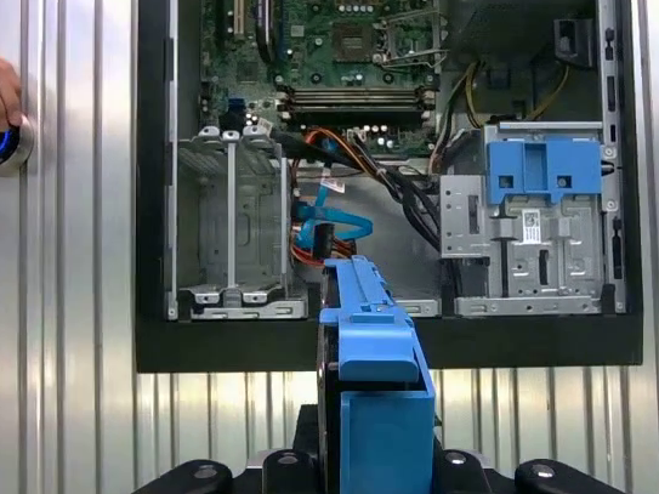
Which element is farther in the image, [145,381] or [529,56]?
[145,381]

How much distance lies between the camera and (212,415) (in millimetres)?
507

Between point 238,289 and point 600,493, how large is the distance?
0.928 feet

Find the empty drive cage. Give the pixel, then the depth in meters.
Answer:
(232, 223), 0.356 meters

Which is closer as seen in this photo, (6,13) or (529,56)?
(529,56)

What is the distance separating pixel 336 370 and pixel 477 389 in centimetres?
44.4

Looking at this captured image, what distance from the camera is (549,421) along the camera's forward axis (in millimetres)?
509

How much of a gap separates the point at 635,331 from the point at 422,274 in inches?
8.34

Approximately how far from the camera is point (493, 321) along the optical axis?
33.8cm

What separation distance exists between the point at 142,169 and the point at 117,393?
0.933 ft

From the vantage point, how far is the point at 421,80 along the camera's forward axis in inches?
19.67

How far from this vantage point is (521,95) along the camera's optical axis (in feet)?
1.671

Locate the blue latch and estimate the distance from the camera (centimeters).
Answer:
(544,168), 34.6 centimeters

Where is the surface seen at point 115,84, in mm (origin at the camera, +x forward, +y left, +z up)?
(517, 231, 176)

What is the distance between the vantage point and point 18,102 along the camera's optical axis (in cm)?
48.9

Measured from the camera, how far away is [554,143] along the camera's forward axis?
0.342 meters

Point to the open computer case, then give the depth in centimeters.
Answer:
[154, 187], 33.7 centimeters

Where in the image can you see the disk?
(374, 369)

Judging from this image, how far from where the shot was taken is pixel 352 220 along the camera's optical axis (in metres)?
0.343

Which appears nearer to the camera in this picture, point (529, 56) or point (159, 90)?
point (159, 90)

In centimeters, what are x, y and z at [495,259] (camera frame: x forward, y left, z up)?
(35.0, -12.1, -0.9)
